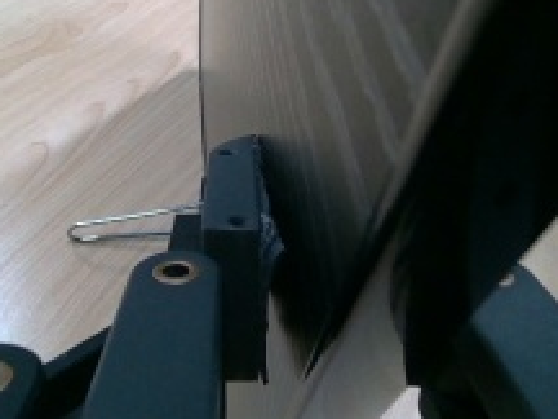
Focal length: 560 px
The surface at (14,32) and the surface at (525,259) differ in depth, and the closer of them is the surface at (14,32).
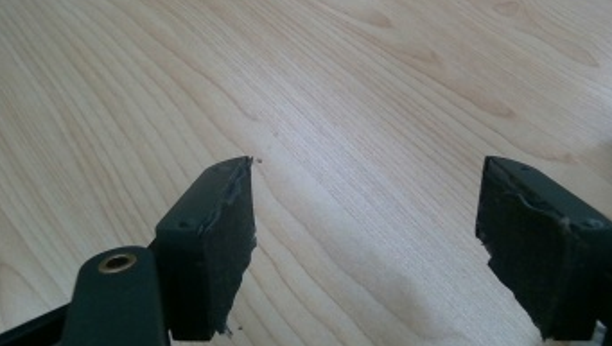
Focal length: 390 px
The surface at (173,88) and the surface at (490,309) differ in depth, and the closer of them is the surface at (490,309).
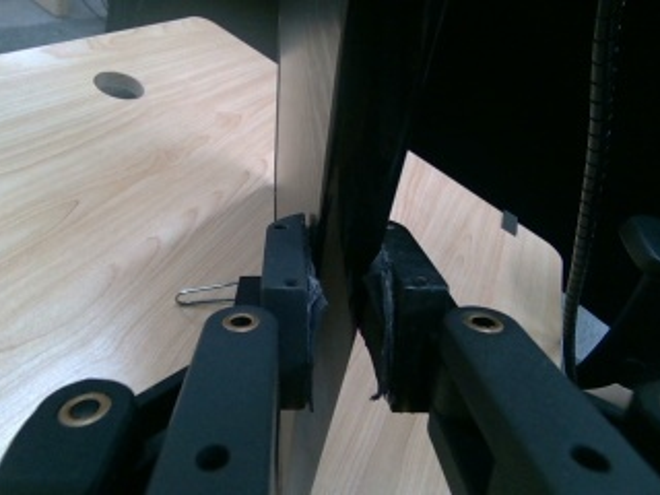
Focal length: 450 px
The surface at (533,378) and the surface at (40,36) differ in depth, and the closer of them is the surface at (533,378).
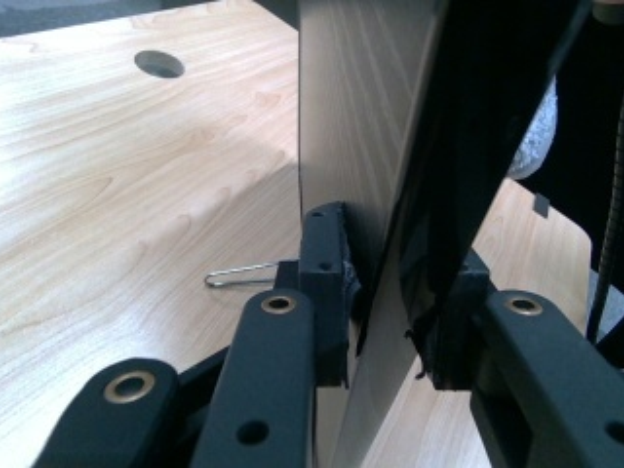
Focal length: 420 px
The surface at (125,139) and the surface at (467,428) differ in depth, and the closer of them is the surface at (467,428).
